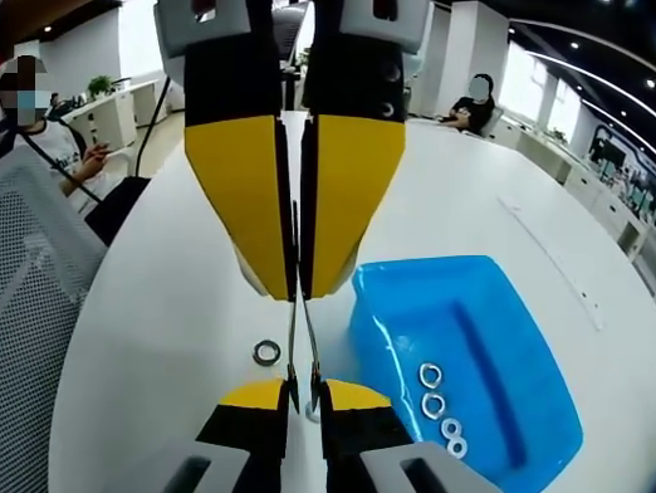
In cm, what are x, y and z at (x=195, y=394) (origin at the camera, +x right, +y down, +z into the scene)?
(-8.0, 9.0, 13.0)

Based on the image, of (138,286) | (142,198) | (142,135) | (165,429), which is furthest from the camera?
(142,135)

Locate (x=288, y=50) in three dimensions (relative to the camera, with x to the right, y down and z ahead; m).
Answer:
(-0.110, -0.621, 0.670)

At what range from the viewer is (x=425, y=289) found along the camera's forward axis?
184 mm

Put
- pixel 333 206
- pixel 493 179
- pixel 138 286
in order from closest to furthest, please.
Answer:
pixel 333 206 < pixel 138 286 < pixel 493 179

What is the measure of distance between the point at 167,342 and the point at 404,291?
6.69 inches

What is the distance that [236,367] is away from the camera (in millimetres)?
150

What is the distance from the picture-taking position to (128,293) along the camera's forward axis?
0.576ft

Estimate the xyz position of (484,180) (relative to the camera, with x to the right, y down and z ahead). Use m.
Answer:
(0.315, -0.135, 0.459)

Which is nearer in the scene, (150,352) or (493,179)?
(150,352)

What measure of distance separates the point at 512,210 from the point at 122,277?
0.549m

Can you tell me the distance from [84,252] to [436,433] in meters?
0.336

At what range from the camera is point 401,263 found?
16.5cm

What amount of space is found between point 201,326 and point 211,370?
0.036 metres

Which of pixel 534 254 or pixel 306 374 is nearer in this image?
pixel 306 374

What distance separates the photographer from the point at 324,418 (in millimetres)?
77

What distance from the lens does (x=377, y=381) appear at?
132 mm

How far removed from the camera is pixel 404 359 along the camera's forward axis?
0.167m

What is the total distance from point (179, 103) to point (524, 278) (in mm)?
4924

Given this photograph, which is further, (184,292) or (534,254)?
(534,254)

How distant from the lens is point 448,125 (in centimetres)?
193.2

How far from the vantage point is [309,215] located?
0.212ft

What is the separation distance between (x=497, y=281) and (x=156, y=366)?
25.1 cm
